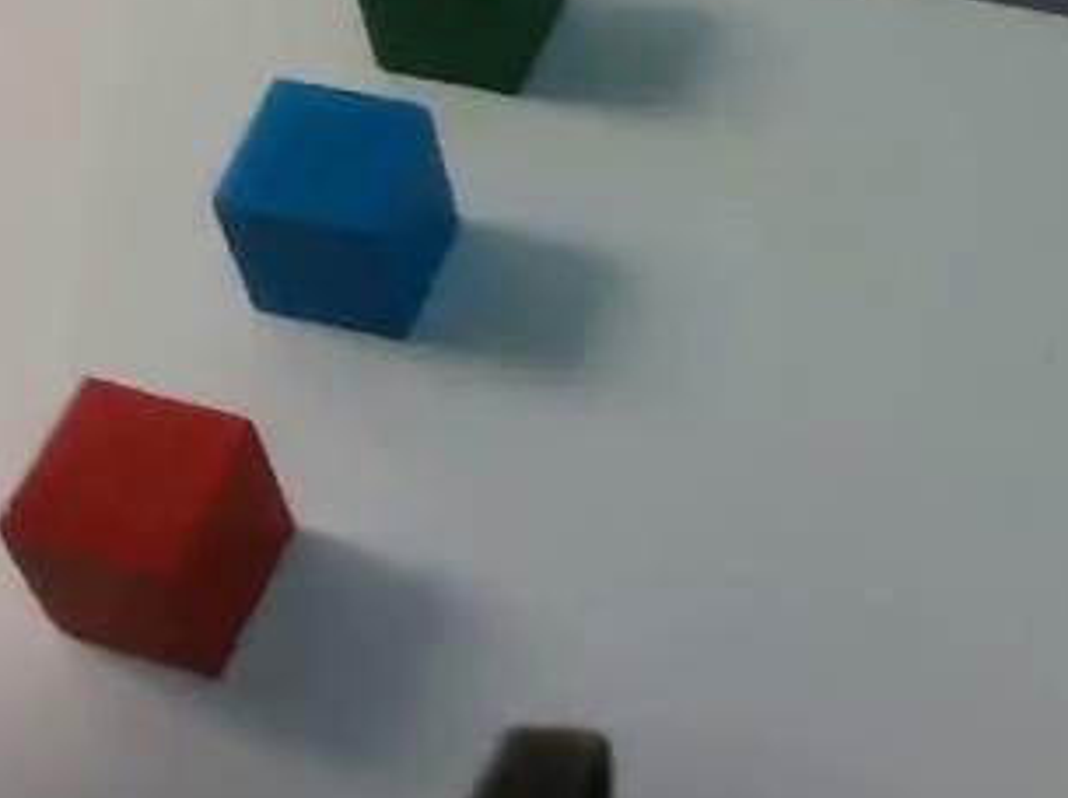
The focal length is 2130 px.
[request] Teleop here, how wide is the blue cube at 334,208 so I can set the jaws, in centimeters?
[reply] 7.3 cm.
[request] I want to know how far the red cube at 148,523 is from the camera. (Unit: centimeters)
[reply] 53.2 cm.
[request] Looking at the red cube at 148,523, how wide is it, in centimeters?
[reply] 6.8 cm.
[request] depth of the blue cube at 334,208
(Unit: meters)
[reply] 0.588 m.
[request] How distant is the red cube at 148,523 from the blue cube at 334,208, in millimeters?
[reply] 106 mm.
